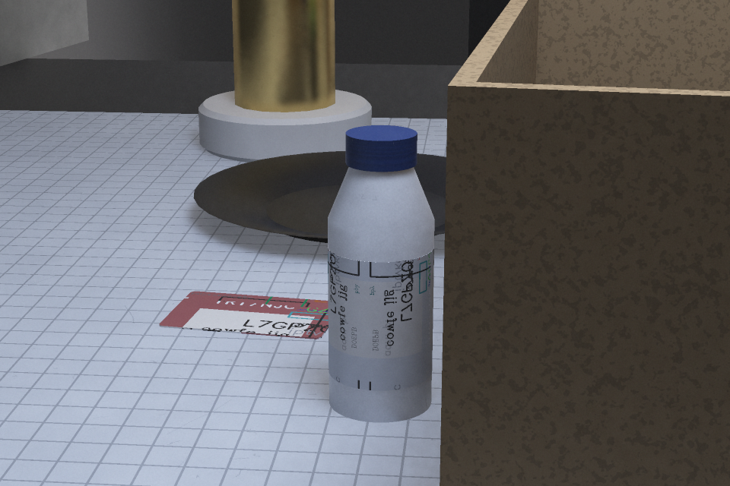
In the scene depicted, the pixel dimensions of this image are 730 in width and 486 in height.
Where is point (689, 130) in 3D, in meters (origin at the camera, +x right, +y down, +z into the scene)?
(0.095, -0.033, 0.380)

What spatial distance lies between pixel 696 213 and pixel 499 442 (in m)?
0.10

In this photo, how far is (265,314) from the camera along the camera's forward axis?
0.68 m

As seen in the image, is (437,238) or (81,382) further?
(437,238)

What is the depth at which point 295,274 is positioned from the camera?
747 millimetres

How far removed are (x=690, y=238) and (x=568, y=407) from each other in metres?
0.07

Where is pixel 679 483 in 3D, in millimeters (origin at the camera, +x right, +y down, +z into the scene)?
(100, 76, 413)

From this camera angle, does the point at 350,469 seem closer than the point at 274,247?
Yes

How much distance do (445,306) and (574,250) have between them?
0.04m

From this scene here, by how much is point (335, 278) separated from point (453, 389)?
142 millimetres

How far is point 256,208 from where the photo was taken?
85.5cm

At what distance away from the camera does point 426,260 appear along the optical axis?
1.801 ft

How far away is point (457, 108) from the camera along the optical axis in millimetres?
391

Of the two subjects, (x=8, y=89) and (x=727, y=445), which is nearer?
(x=727, y=445)

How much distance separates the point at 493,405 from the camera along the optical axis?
16.46 inches

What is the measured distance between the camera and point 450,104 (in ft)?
1.28

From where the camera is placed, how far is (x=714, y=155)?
38.1 centimetres
